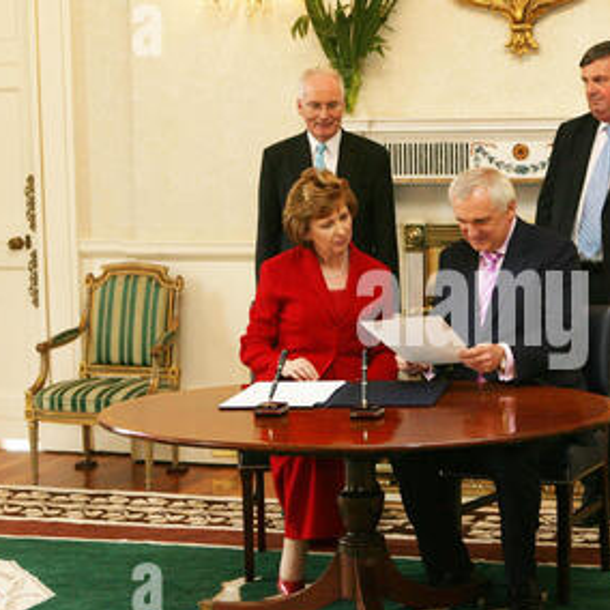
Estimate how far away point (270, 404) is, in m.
3.63
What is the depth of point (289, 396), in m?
3.88
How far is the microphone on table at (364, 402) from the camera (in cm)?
358.0
